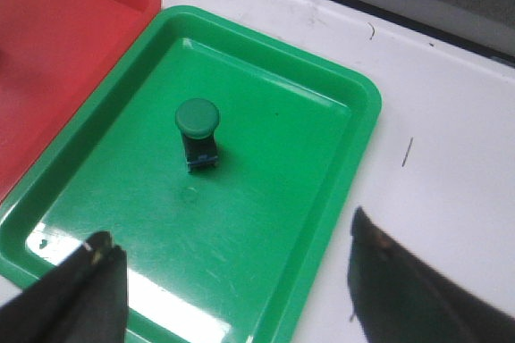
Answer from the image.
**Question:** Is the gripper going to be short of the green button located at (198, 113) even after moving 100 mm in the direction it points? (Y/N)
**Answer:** Y

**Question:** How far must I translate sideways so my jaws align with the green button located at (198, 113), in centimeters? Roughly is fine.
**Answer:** left: 3 cm

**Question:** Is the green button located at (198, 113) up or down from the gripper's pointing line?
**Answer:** down

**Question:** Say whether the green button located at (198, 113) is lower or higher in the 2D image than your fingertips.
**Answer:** higher

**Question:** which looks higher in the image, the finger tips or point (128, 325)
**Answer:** the finger tips

